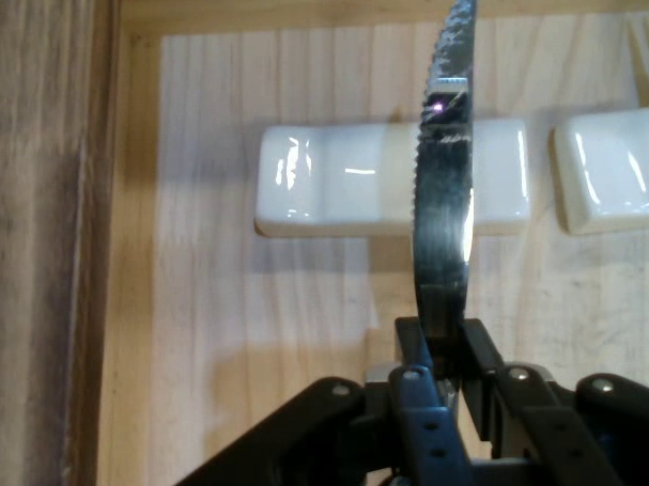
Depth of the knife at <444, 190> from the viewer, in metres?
0.164 m.
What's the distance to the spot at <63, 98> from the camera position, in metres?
0.171 m.
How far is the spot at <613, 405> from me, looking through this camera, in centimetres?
12.8 cm.
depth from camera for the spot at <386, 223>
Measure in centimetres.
24.5 cm.
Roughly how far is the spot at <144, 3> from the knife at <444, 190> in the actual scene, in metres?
0.165 m.
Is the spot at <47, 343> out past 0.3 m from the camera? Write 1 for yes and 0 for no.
0
